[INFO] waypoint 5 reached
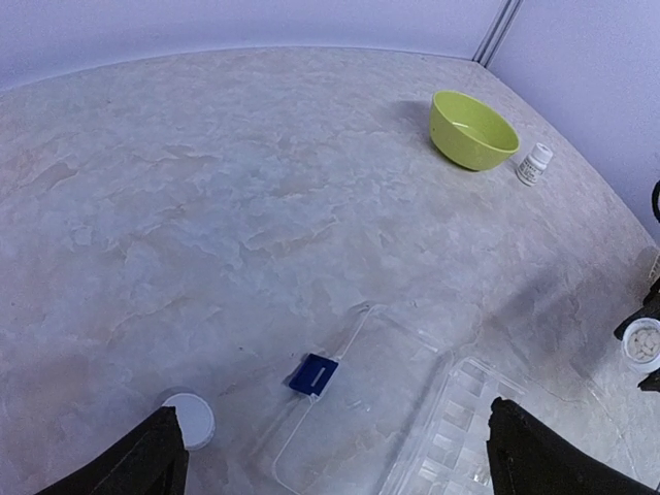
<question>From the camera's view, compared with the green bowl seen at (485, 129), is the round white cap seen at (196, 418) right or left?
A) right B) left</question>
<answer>B</answer>
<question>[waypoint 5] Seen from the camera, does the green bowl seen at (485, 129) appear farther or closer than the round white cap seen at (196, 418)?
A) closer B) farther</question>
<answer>B</answer>
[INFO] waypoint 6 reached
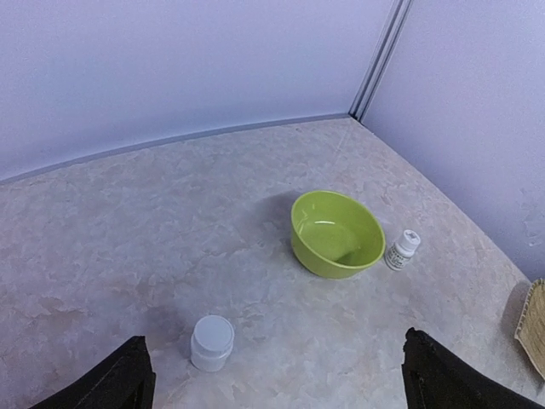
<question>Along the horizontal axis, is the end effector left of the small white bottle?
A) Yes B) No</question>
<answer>A</answer>
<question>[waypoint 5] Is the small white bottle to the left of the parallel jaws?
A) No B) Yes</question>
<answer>A</answer>
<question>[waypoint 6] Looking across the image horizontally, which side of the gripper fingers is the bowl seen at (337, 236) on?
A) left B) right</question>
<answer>B</answer>
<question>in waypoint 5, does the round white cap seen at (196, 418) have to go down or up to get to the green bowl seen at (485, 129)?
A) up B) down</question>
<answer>A</answer>
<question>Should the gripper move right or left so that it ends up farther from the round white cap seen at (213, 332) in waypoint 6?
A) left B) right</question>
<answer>B</answer>
